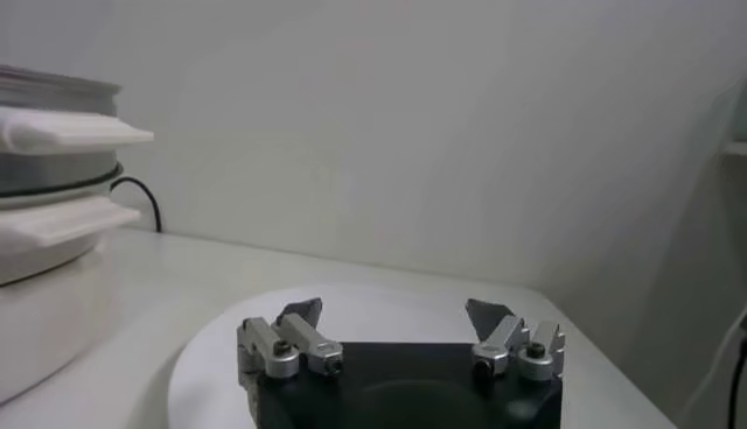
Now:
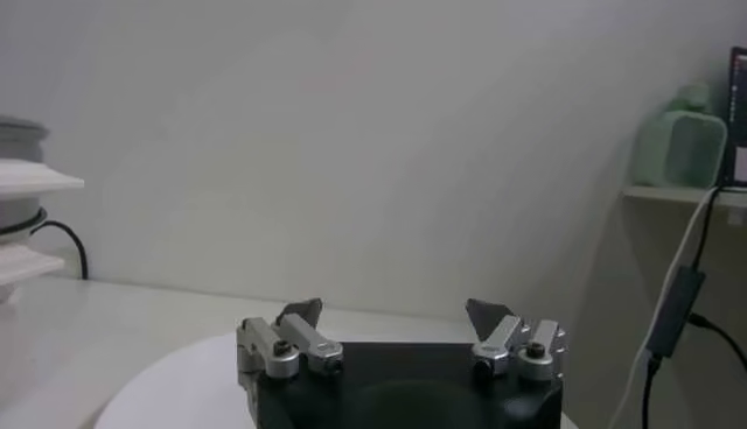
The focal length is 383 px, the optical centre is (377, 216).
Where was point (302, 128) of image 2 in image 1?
[361, 82]
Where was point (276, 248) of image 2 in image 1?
[333, 207]
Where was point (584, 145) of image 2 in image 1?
[678, 96]
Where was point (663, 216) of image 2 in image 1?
out of view
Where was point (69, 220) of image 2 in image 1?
[143, 176]
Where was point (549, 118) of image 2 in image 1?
[637, 65]
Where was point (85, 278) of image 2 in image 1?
[159, 230]
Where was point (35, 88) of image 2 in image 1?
[107, 47]
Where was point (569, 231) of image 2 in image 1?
[650, 195]
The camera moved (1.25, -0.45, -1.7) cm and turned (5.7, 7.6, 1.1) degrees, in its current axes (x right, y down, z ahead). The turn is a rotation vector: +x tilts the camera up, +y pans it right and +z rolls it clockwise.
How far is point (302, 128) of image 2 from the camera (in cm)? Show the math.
Match in image 1: (361, 82)
Lens distortion: small
Corrected for the turn = (361, 82) rotated by (-5.7, -7.6, -1.1) degrees = (309, 123)
Parallax in x = 309 − 302 = 7 px, too small to triangulate
Depth ≈ 57.4 cm
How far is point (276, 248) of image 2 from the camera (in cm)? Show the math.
Match in image 1: (333, 207)
Lens distortion: small
Corrected for the turn = (333, 207) rotated by (-5.7, -7.6, -1.1) degrees = (280, 247)
Parallax in x = 280 − 276 = 4 px, too small to triangulate
Depth ≈ 59.7 cm
